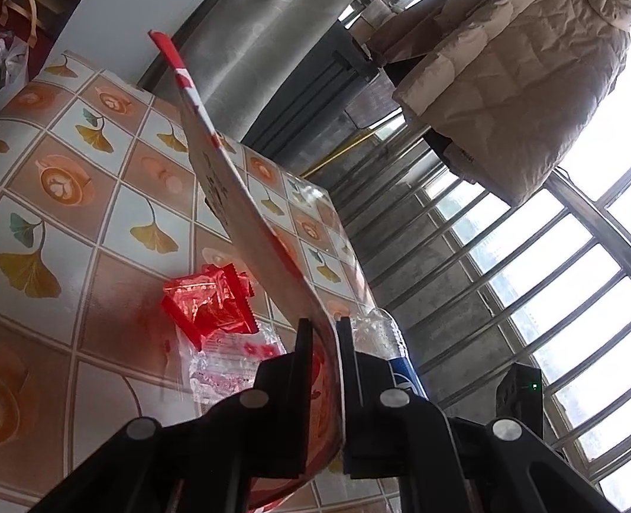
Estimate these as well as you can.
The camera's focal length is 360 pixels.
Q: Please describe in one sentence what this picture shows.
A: A black gripper holds a thin, pale object with red markings above a surface patterned with leaf and coffee-cup tiles, on which crumpled red and clear plastic packaging lies, with a barred window and a hanging beige quilted garment to the right.
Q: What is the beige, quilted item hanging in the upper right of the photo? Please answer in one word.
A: Jacket
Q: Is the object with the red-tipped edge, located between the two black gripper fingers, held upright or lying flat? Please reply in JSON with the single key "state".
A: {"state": "upright"}
Q: Looking at this photo, what's the depth of point (x=447, y=126)? Tell me briefly.
A: In camera coordinates, point (x=447, y=126) has a depth of 943mm.
